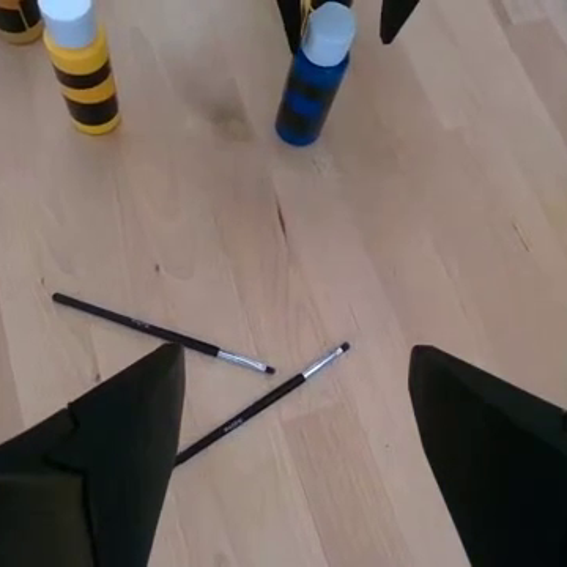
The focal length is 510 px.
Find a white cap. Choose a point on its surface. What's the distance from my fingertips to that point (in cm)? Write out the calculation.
Where the fingertips would meet: at (304, 366), depth: about 10.9 cm
White cap: at (328, 38), depth: about 27.7 cm
Ahead = object depth - fingertip depth = 27.7 - 10.9 = 16.8 cm
Right of the fingertips: about 3.0 cm
Down from the fingertips: about -14.9 cm
Straight-line distance = sqrt(ahead^2 + right^2 + down^2) = sqrt(16.8^2 + 3.0^2 + (-14.9)^2) = 22.7 cm
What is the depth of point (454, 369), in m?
0.090
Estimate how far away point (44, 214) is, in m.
0.328
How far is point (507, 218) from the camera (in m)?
0.368
